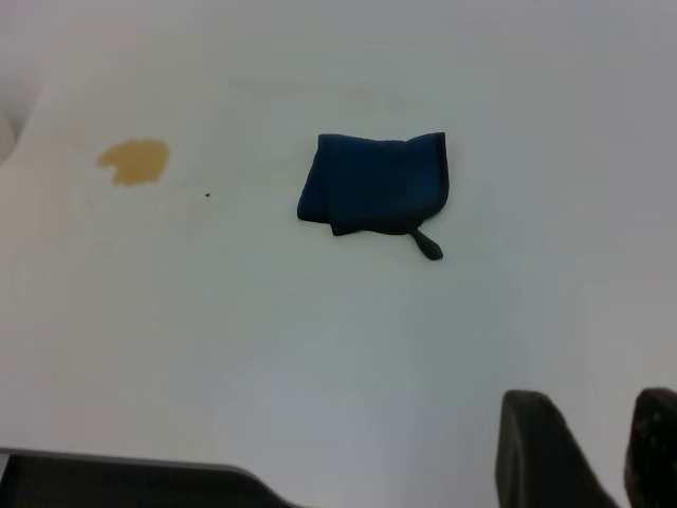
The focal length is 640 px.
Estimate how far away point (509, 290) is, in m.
0.531
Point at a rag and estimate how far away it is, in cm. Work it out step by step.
Location: (374, 182)
Endpoints: (305, 184), (448, 197)
Span in the image = sqrt((448 - 305)**2 + (197 - 184)**2) = 144 px
True span ~ 13.0 cm
Depth = focal length * true span / span in the image = 640 * 13.0 / 144 = 57.8 cm
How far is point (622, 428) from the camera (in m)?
0.463
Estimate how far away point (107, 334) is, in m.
0.533
